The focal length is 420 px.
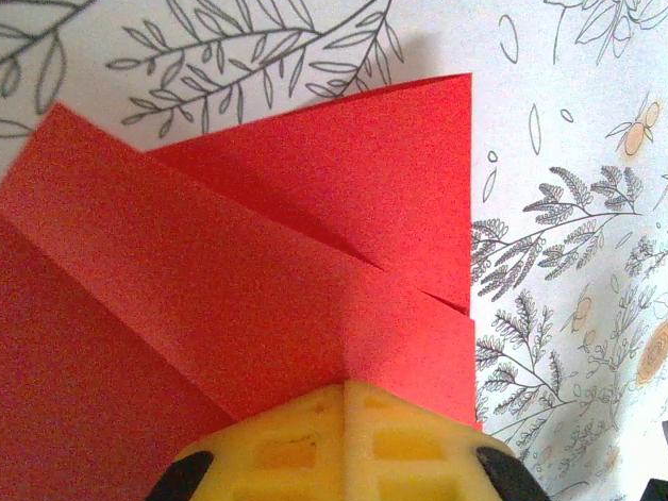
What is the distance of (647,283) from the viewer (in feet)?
0.585

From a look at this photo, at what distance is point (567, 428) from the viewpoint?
0.585 ft

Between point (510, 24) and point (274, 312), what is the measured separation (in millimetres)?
78

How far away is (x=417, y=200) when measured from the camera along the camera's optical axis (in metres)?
0.083

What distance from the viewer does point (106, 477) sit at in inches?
2.67

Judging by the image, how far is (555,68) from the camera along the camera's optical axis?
10.0cm

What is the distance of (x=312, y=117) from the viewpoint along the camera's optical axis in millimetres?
68

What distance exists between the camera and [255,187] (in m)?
0.066

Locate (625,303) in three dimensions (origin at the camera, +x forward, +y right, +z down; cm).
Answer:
(17.2, 12.3, 2.2)

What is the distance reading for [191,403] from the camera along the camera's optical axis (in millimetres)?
72

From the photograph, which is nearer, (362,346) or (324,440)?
(324,440)

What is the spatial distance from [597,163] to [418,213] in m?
0.077

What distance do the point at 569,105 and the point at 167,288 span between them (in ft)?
0.354

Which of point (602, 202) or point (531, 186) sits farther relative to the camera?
point (602, 202)

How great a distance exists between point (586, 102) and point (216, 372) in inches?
4.56

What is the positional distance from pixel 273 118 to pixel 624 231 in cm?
14.4

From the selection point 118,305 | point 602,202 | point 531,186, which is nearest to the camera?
point 118,305

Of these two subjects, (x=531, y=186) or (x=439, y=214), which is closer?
(x=439, y=214)

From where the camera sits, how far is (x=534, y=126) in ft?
0.337

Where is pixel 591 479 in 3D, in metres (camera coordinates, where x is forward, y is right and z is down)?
(0.222, 0.140, 0.124)

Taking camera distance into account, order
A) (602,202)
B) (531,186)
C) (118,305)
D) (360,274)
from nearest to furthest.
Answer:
(118,305)
(360,274)
(531,186)
(602,202)

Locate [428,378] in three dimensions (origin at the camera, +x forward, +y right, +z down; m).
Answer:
(0.103, 0.023, 0.032)

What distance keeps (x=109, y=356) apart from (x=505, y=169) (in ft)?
0.305
